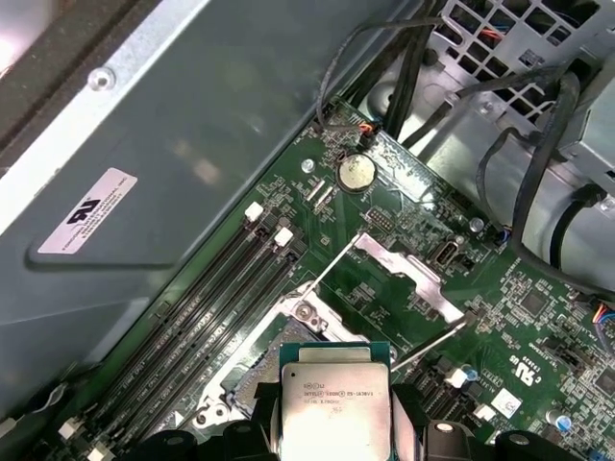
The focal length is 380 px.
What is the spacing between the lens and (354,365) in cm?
14.1

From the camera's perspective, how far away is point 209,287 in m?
0.213

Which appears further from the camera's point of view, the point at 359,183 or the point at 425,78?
the point at 425,78

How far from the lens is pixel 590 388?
20.7 cm

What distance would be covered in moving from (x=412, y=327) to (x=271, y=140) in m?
0.127

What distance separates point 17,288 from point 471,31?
0.228 metres

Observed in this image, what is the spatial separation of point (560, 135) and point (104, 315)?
21.1cm

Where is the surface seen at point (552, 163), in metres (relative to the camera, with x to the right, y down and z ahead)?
(0.149, -0.044, 0.229)

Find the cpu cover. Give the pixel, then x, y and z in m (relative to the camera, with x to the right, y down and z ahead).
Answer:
(417, 276), at (0.061, 0.022, 0.211)

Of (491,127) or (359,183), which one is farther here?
(491,127)

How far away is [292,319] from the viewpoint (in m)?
0.209

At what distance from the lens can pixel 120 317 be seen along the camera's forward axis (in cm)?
20.1

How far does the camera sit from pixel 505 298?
211 millimetres

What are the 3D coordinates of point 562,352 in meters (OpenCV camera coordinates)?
(0.139, 0.064, 0.205)

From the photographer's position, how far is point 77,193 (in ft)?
0.313

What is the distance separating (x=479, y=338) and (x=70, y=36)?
0.719ft

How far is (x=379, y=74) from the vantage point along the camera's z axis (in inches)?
9.29

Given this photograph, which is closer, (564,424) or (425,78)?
(564,424)
